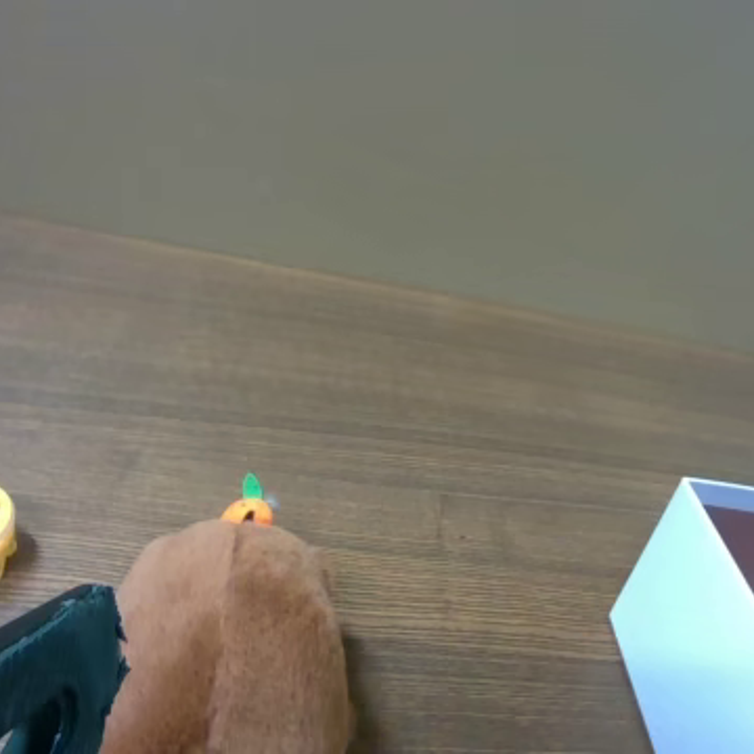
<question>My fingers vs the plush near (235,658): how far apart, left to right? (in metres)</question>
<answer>0.059m to the left, roughly.</answer>
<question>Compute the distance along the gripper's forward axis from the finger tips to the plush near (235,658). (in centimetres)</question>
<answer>The plush near (235,658) is 6.2cm ahead.</answer>
